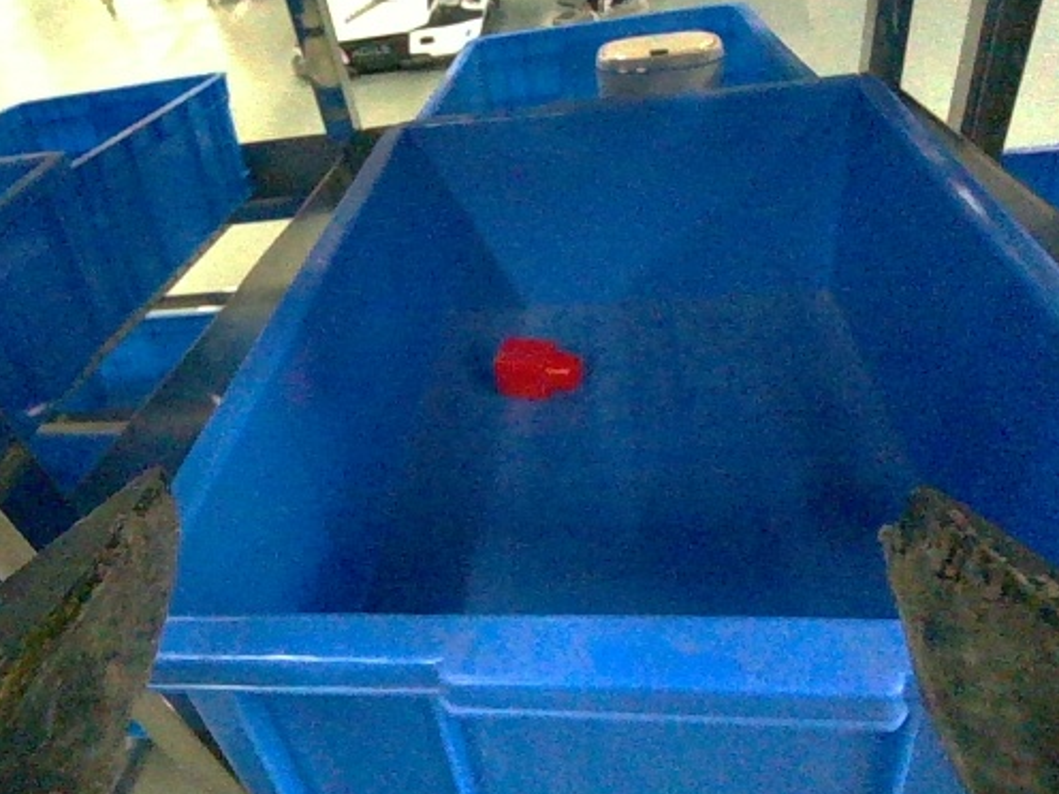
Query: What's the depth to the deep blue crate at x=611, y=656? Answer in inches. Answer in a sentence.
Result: The deep blue crate at x=611, y=656 is at a depth of 9.0 inches.
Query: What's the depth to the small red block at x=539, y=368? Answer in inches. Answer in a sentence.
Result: The small red block at x=539, y=368 is at a depth of 24.4 inches.
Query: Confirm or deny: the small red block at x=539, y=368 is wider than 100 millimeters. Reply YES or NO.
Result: NO
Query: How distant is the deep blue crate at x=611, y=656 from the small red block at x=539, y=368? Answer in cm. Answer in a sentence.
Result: Measured in 3D, the distance from the small red block at x=539, y=368 to the deep blue crate at x=611, y=656 is 39.7 centimeters.
